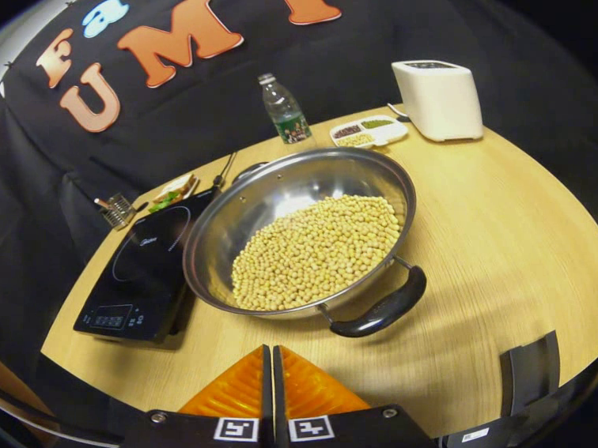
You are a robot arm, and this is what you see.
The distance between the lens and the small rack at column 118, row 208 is 59.9 cm.
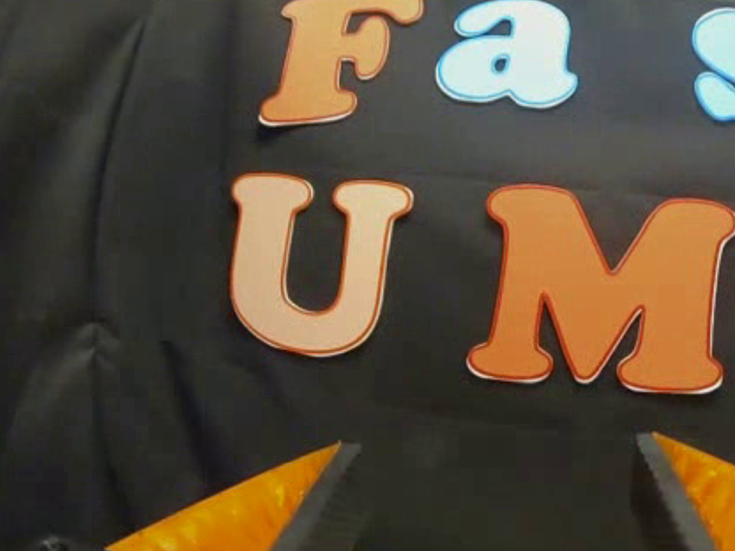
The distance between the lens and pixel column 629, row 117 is 66.6 cm.
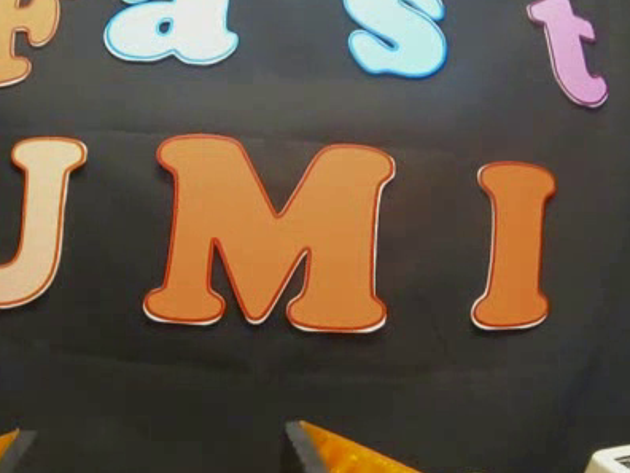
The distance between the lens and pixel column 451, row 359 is 68.7 cm.
